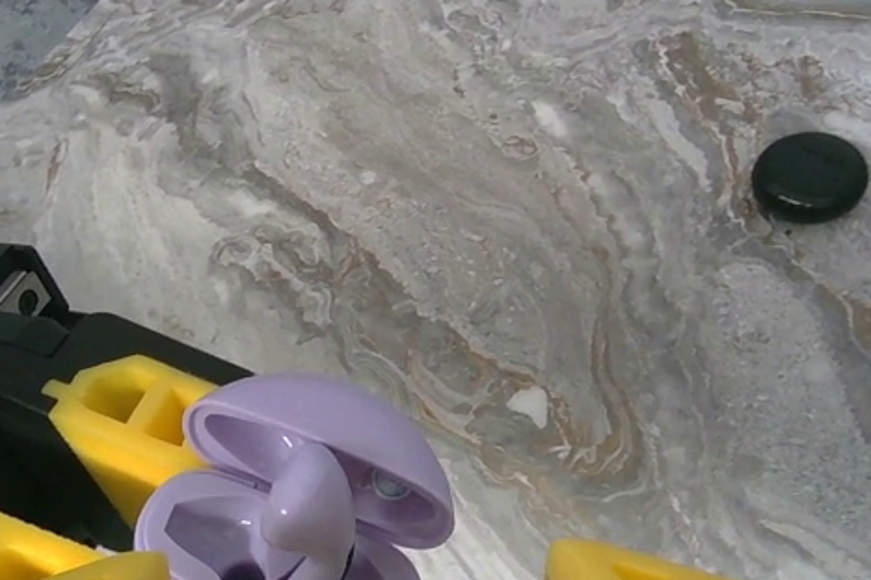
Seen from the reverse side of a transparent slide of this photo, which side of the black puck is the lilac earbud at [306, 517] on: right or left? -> right
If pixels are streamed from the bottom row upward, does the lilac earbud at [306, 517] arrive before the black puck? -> yes
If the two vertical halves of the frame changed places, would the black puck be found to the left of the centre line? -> yes
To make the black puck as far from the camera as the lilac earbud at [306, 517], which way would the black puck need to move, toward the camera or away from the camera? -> toward the camera
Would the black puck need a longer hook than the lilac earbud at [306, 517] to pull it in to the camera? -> yes
